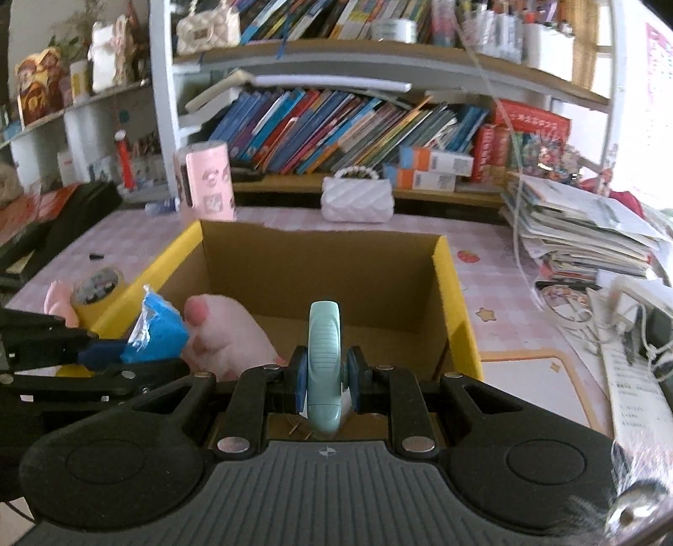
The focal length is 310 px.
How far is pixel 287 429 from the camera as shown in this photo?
0.769ft

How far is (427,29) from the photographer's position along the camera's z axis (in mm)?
437

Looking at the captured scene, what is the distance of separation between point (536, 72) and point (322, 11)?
0.43 meters

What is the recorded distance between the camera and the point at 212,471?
0.05 meters

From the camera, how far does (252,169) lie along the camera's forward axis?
2.101ft

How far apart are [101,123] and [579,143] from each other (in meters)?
1.38

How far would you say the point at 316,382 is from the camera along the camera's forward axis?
0.12 meters

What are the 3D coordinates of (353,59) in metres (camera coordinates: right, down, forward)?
(0.059, -0.447, 0.525)

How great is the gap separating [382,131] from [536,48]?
370 millimetres

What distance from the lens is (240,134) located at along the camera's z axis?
618 mm

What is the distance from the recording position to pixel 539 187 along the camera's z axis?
40.6 centimetres

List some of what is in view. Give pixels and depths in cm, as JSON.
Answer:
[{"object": "cardboard box", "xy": [319, 261], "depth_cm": 29.4}, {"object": "bookshelf", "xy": [336, 122], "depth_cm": 58.3}]

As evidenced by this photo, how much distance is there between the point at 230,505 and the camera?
3.9 centimetres

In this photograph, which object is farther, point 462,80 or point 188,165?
point 462,80

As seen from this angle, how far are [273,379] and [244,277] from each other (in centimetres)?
23.8

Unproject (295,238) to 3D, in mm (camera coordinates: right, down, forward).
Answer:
(-26, -36, 284)

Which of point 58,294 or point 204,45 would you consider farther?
point 204,45

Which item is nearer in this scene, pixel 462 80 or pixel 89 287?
pixel 89 287
